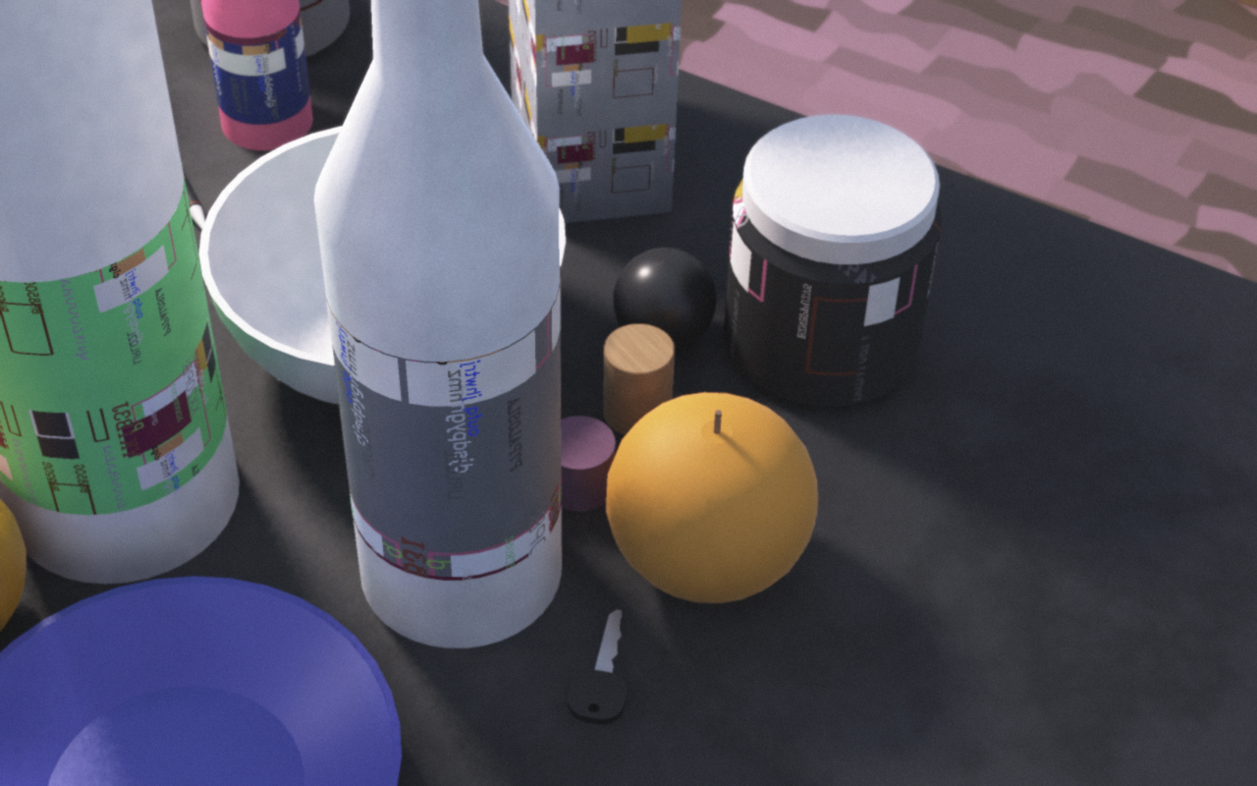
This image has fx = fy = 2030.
> The ball width?
4 cm
> What's the end-to-end length of the jar seen at (831, 259)?
12 cm
> To pick up the jar seen at (831, 259), how wide is it across?
8 cm
> Where along the depth axis is the ball, counting from the camera?
82 cm
